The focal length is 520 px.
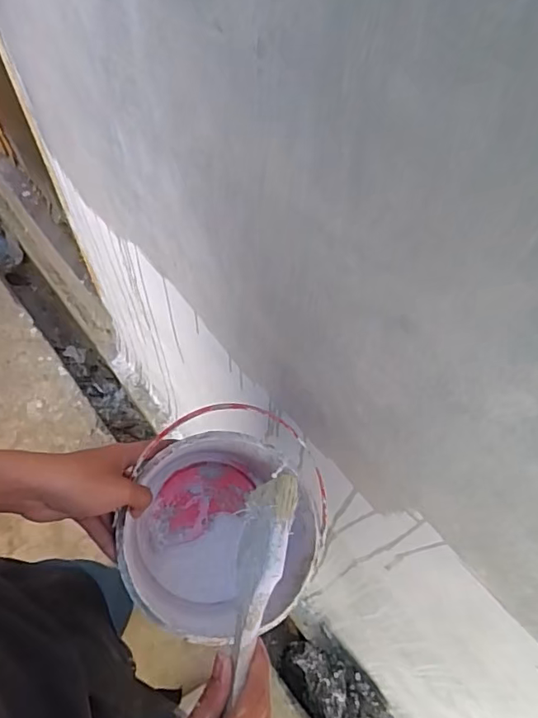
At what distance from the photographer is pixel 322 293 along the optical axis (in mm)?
405

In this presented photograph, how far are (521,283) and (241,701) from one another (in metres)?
0.30

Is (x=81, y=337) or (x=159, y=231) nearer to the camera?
(x=159, y=231)

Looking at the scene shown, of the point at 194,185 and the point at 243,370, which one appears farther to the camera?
the point at 243,370

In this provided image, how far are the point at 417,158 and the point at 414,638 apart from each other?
0.68 m

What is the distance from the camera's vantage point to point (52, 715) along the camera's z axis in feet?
0.97

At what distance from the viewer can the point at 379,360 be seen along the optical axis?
15.35 inches

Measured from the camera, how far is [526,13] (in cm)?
18.4

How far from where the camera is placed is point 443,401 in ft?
1.16

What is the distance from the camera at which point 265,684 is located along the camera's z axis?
0.34 metres

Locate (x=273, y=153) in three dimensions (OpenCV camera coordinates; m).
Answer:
(0.003, -0.142, 0.358)

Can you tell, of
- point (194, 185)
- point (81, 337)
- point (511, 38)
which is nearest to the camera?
point (511, 38)

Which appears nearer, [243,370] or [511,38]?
[511,38]

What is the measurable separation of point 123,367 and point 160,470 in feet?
3.31

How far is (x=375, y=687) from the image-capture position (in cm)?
111.6

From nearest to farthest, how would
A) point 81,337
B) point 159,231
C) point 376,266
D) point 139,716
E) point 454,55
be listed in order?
1. point 454,55
2. point 376,266
3. point 139,716
4. point 159,231
5. point 81,337

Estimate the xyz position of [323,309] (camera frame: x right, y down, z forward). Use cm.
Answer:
(4.4, -4.0, 41.7)

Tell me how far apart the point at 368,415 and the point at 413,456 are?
0.05 meters

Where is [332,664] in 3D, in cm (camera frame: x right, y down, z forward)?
(14.0, 68.0, 114.5)

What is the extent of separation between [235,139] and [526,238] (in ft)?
0.77

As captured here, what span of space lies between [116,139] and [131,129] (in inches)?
2.86

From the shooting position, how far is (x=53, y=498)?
39.7cm

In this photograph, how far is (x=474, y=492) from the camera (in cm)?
38.0
